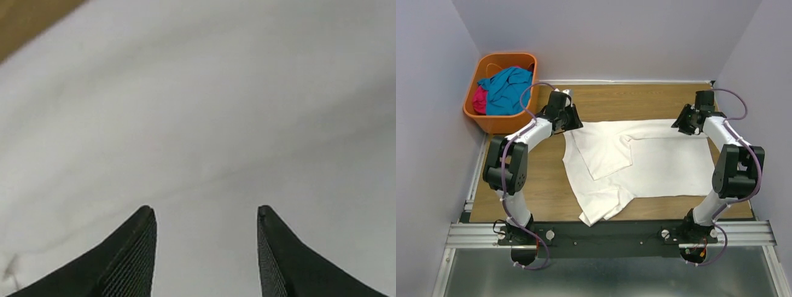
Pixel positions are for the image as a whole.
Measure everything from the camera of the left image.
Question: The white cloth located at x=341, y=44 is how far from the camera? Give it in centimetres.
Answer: Looks like 19.3 cm.

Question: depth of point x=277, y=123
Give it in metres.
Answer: Maybe 0.215 m.

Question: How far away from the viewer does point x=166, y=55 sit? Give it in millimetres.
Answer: It's 228 mm away.

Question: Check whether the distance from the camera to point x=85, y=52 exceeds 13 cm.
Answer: yes

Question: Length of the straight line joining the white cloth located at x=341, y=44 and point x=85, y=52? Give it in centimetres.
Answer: About 12.8 cm, straight-line.

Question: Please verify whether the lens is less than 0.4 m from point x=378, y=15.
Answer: yes

